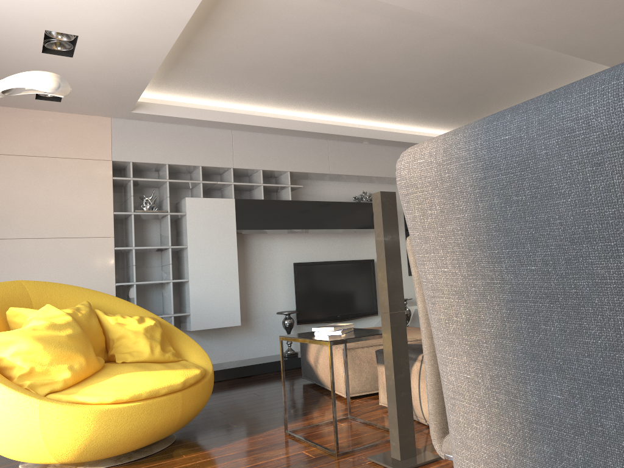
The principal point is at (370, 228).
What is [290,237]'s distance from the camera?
6197 mm

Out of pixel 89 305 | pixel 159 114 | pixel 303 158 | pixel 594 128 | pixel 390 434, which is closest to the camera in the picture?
pixel 594 128

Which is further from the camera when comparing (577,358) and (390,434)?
(390,434)

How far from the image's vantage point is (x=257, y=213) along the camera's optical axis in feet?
18.3

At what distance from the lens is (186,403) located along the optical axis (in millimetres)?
2983

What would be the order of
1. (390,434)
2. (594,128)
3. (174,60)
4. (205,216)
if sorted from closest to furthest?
(594,128)
(390,434)
(174,60)
(205,216)

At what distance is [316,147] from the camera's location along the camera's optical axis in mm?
6088

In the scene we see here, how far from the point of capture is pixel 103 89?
4248mm

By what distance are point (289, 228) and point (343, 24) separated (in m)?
2.51

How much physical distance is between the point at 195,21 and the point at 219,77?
0.99 meters

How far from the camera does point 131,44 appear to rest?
11.5 ft

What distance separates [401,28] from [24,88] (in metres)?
2.59

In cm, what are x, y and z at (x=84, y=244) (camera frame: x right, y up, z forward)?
(-249, -14, 466)

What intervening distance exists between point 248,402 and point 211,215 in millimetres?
2032

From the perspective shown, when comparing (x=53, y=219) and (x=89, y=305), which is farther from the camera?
(x=53, y=219)

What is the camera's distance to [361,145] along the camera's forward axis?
6.44 m

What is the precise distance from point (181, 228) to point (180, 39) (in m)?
2.05

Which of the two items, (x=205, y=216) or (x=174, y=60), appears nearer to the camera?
(x=174, y=60)

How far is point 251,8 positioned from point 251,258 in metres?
3.00

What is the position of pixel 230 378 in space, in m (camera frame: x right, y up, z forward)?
(-1.35, -1.43, 5.12)

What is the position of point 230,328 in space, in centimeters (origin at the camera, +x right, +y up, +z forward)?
(-149, -105, 567)

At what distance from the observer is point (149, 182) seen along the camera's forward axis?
5.11 meters

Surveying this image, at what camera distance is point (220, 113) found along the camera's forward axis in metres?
5.27
